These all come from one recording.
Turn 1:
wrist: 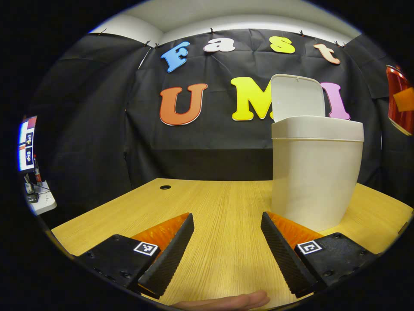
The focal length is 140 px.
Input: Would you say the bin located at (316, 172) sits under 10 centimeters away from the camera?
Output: No
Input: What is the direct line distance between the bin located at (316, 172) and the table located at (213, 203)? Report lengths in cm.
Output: 32.7 centimeters
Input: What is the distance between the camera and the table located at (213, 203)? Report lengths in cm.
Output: 42.2 centimeters
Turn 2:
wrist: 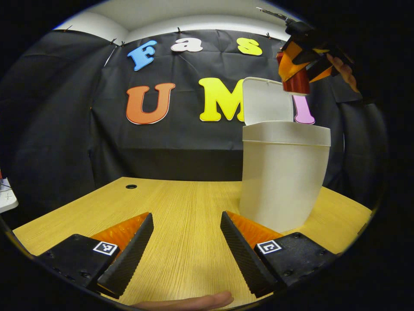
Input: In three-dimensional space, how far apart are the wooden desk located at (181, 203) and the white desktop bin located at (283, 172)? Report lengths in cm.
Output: 32.3 centimeters
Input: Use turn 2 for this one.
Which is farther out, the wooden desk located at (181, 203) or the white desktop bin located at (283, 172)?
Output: The wooden desk
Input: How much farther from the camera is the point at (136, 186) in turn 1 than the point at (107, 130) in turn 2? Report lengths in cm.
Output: 16.0 centimeters
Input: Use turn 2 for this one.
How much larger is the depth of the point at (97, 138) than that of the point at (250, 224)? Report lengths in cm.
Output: 49.0 centimeters
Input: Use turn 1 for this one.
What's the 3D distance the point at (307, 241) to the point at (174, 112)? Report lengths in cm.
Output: 78.0 centimeters
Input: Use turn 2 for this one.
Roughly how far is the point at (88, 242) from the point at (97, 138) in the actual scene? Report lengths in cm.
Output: 79.7 centimeters
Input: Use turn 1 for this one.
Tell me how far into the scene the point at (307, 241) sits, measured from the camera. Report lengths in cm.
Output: 6.3 centimeters
